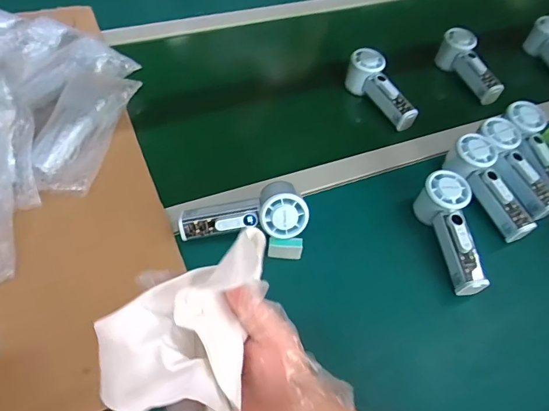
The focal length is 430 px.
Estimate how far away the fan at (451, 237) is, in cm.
55.0
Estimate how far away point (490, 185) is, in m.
0.571
